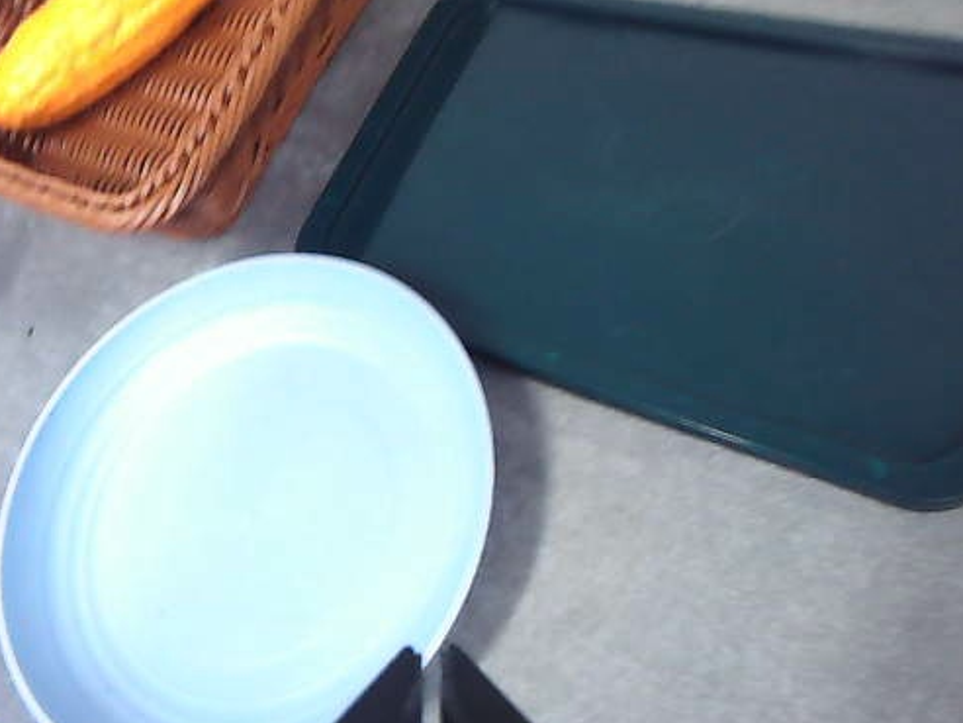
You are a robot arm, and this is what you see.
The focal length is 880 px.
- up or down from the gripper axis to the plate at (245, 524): down
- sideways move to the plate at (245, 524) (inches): left by 2.7
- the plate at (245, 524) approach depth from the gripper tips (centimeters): 19.9
